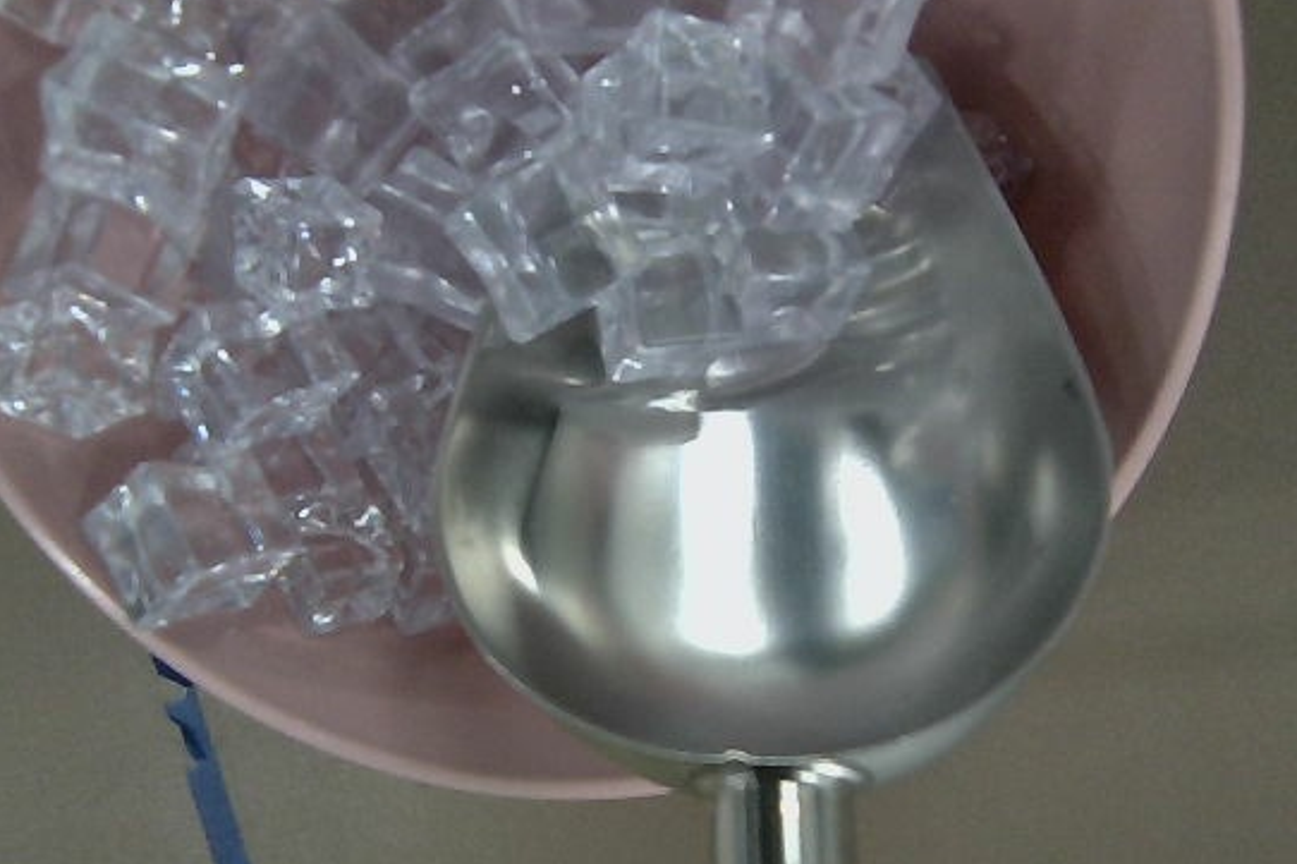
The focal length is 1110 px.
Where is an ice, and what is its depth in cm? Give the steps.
Pixel: (171, 539)
Opposite edges: (123, 486), (243, 606)
Size in pixels = √((243 - 123)² + (606 - 486)²) = 170 px
True size ≈ 3.1 cm
Depth = focal length · true size / size in pixels = 1110 · 3.1 / 170 = 20.2 cm
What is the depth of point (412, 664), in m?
0.21
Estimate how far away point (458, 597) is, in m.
0.16
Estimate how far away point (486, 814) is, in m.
0.29
